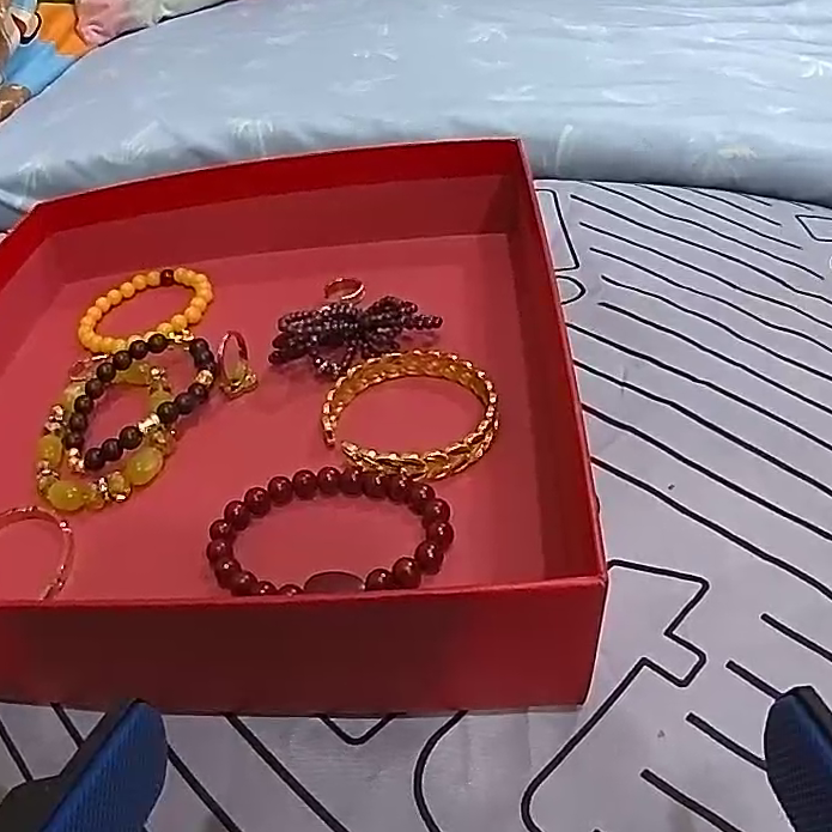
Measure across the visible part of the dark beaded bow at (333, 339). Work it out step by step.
Real size ~ 6.2 cm
Edge pixels: (270, 356), (429, 315)
Apparent size = sqrt((429 - 270)**2 + (356 - 315)**2) = 164 px
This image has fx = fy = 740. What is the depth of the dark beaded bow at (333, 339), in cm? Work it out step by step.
Distance = focal length * real size / apparent size = 740 * 6.2 / 164 = 28.0 cm
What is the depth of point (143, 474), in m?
0.23
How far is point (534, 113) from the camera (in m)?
0.38
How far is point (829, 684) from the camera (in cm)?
17.0
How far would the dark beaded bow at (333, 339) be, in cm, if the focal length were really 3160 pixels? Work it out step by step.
Distance = focal length * real size / apparent size = 3160 * 6.2 / 164 = 119.5 cm
